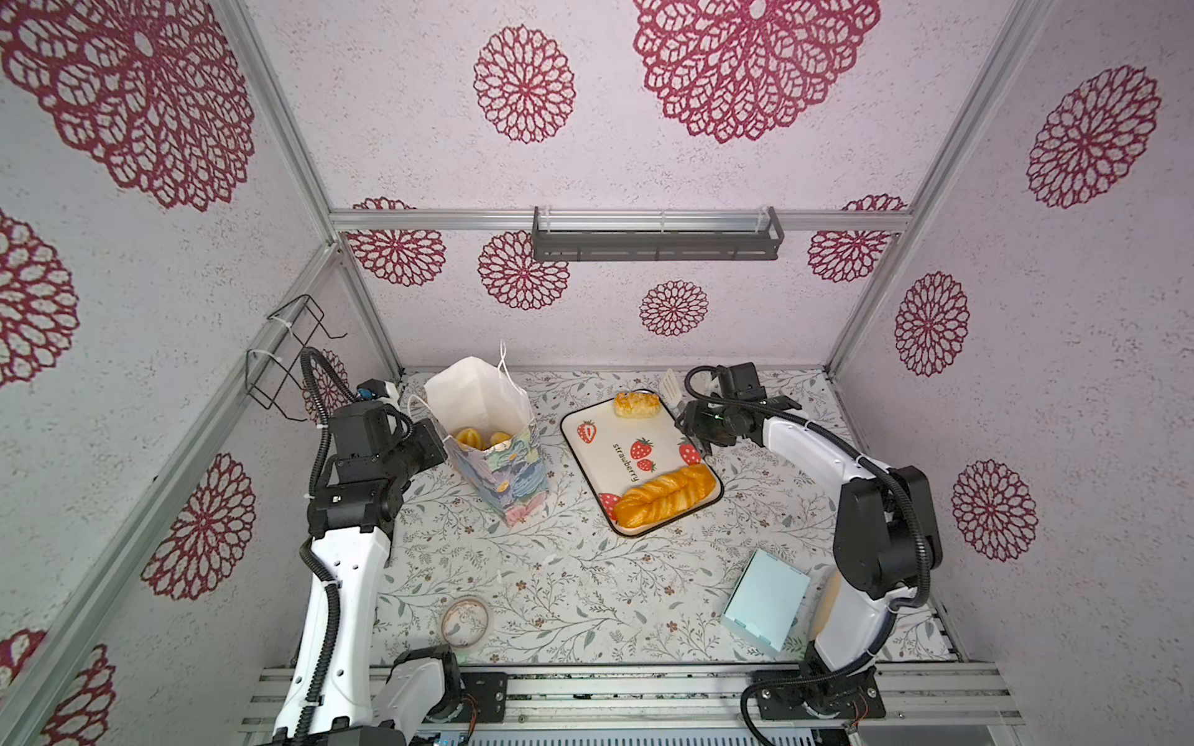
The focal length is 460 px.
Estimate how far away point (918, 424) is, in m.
0.97
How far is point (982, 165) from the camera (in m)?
0.80
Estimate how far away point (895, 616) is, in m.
0.55
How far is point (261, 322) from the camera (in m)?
0.78
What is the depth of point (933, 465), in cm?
93.1
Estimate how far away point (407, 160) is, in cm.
87.1
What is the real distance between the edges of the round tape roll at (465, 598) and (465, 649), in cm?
8.4
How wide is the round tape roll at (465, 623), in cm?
8.8
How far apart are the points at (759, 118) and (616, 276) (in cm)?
40.8
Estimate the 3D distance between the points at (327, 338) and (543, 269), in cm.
46.8
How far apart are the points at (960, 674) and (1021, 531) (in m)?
0.27
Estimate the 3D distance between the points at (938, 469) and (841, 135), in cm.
66.9
